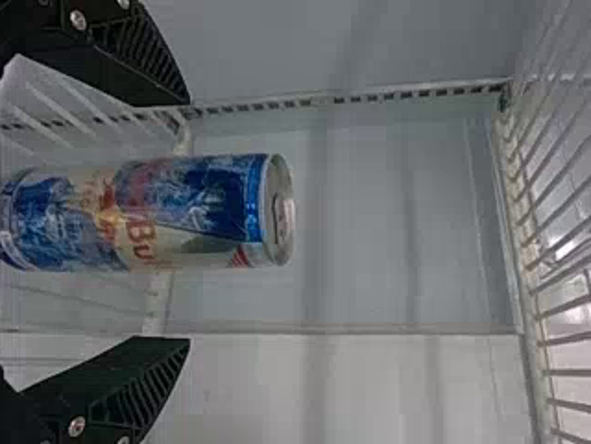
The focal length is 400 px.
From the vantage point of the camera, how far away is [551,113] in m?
0.224

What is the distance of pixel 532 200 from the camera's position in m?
0.262

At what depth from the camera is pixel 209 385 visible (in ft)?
0.983

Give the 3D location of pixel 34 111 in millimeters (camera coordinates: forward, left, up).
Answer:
(232, 142, 60)

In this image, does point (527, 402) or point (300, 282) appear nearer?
point (527, 402)

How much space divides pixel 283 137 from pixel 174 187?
0.217m

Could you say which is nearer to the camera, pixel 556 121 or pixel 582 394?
pixel 582 394

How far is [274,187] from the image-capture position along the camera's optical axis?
0.581 ft

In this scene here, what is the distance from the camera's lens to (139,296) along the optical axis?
1.039 feet

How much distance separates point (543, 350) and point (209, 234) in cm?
22.0

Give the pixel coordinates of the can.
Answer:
(205,209)

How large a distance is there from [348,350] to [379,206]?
0.400 ft

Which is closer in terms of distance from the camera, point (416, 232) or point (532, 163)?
point (532, 163)

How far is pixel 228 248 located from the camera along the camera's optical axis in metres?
0.171

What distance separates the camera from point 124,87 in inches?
6.12

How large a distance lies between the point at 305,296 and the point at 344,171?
0.377 feet

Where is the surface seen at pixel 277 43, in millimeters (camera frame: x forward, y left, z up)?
(287, 12, 127)

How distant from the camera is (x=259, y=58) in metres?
0.303
